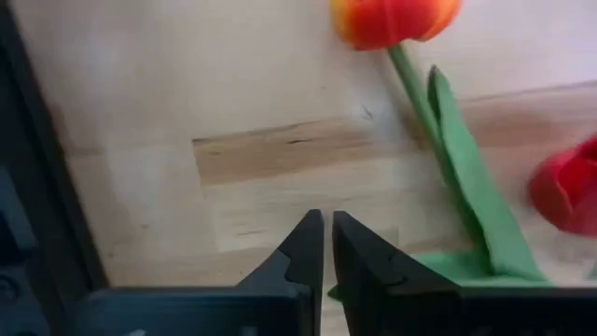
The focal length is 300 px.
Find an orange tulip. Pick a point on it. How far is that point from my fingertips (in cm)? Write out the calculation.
Where the fingertips would meet: at (329, 223), depth ≈ 11.0 cm
Orange tulip: at (374, 22), depth ≈ 7.8 cm
Ahead = object depth − fingertip depth = 7.8 − 11.0 = -3.2 cm
Right of the fingertips ≈ 0.9 cm
Down from the fingertips ≈ -5.7 cm
Distance = √(ahead² + right² + down²) = √((-3.2)² + 0.9² + (-5.7)²) = 6.6 cm
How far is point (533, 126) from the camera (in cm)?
9.9
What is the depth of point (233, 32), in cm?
9.0
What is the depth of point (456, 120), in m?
0.10
